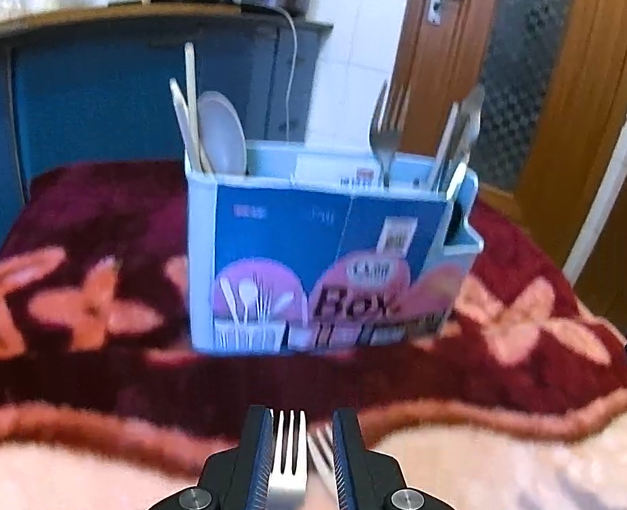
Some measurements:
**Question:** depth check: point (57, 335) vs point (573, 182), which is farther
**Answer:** Point (573, 182)

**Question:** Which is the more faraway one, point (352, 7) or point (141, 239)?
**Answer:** Point (352, 7)

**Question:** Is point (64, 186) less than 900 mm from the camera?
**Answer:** Yep

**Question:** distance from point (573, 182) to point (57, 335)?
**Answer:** 1628 mm

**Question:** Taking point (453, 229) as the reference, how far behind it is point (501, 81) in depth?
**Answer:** 999 mm

